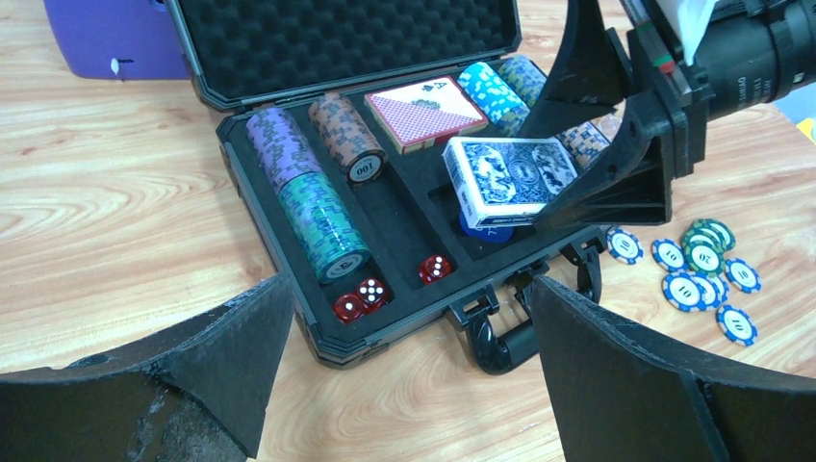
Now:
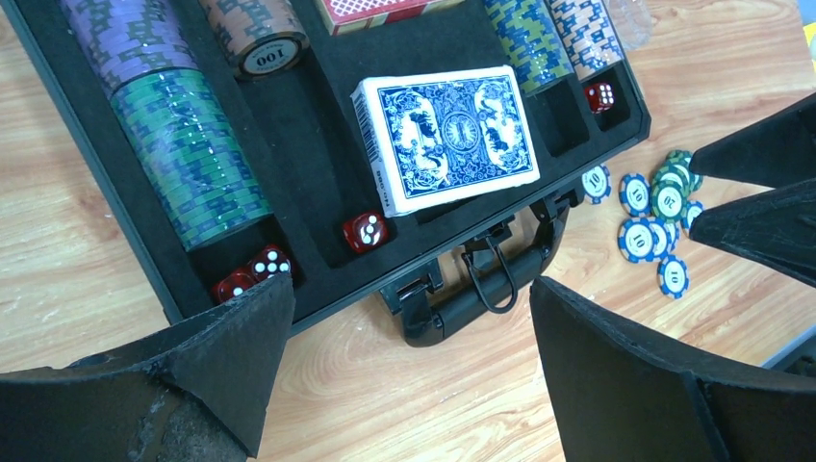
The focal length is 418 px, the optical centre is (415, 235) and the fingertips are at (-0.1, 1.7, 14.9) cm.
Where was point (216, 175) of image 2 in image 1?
[337, 224]
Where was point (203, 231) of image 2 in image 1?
[329, 256]
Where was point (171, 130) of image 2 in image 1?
[312, 201]
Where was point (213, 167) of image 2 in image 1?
[335, 220]
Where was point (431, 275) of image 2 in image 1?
[489, 298]
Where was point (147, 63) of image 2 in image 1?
[300, 169]
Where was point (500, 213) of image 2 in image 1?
[538, 252]
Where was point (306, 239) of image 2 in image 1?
[393, 269]
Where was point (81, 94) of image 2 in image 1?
[262, 194]
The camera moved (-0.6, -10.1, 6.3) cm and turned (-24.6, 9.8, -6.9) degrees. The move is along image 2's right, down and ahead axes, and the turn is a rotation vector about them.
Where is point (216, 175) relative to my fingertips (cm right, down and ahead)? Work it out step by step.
Same point in image 1: (337, 224)
Lens distortion: small
With the camera's turn undone = (337, 224) rotated by (24.6, -9.8, 6.9) degrees = (259, 8)
Parallax in y = 8 - 175 = -167 px
Pixels from centre = 8 - 235 = -227 px
Depth = (focal length * move down - pixels from centre * move ahead) / parallax = (418 * (-10.1) - (-227) * 6.3) / (-167) = (-4221.8 - (-1430.1)) / (-167) = -2791.7 / (-167) = 16.7 cm
Right of the camera = (x - centre x) * depth / focal length = (216 - 415) * 16.7 / 418 = -8.0 cm
Down from the camera = (y - centre y) * depth / focal length = (175 - 235) * 16.7 / 418 = -2.4 cm
From the fingertips = (right, down, depth) - fingertips = (-8.0, -2.4, 16.7) - (-0.1, 1.7, 14.9) = (-7.9, -4.1, 1.8) cm
Between the fingers? no
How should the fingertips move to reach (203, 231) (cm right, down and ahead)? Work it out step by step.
Same point in image 1: (329, 256)
Lens distortion: small
With the camera's turn undone = (329, 256) rotated by (24.6, -9.8, 6.9) degrees = (249, 47)
Parallax in y = 47 - 231 = -184 px
Pixels from centre = 47 - 235 = -188 px
Depth = (focal length * move down - pixels from centre * move ahead) / parallax = (418 * (-10.1) - (-188) * 6.3) / (-184) = (-4221.8 - (-1184.4)) / (-184) = -3037.4 / (-184) = 16.5 cm
Right of the camera = (x - centre x) * depth / focal length = (203 - 415) * 16.5 / 418 = -8.4 cm
Down from the camera = (y - centre y) * depth / focal length = (231 - 235) * 16.5 / 418 = -0.2 cm
From the fingertips = (right, down, depth) - fingertips = (-8.4, -0.2, 16.5) - (-0.1, 1.7, 14.9) = (-8.3, -1.9, 1.6) cm
Between the fingers? no
